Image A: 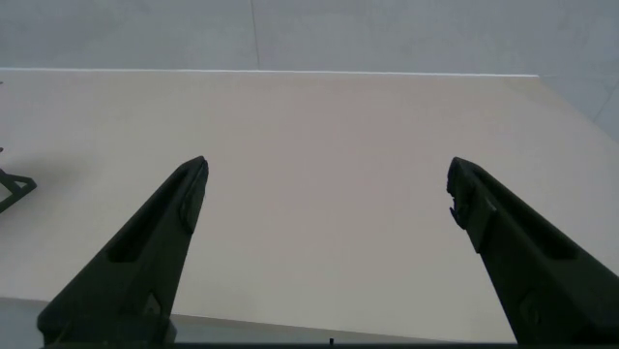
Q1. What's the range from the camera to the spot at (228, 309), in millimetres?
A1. It's 293 mm away.

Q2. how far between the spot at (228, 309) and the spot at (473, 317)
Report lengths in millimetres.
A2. Roughly 226 mm.

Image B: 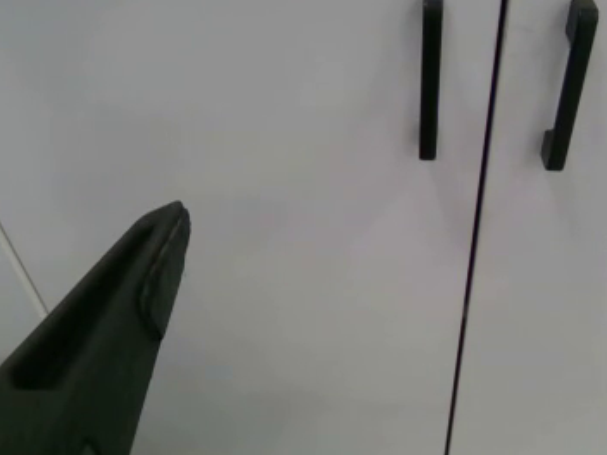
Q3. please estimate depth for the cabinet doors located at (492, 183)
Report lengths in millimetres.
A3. About 413 mm.

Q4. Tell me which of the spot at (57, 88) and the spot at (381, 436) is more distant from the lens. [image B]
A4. It's the spot at (381, 436).

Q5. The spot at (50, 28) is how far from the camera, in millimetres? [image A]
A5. Its depth is about 731 mm.

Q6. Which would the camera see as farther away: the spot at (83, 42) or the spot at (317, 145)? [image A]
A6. The spot at (83, 42), it's more distant.

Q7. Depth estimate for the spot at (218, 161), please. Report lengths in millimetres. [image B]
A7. I'd estimate 435 mm.

